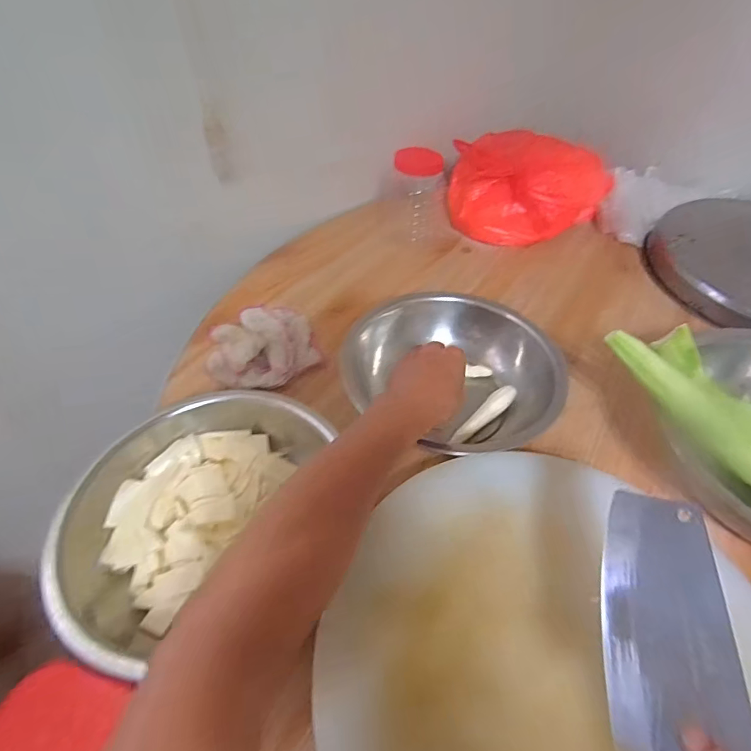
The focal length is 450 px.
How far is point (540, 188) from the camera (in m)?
0.847
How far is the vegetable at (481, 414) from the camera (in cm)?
57.9
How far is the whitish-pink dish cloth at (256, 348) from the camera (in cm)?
65.1
